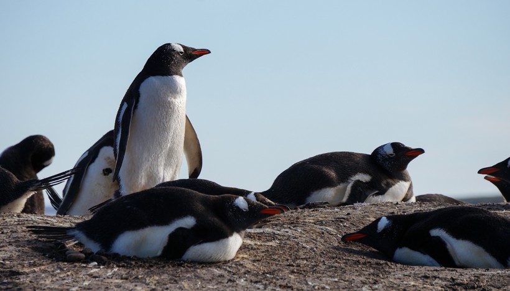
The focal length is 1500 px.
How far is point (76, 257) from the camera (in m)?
7.78
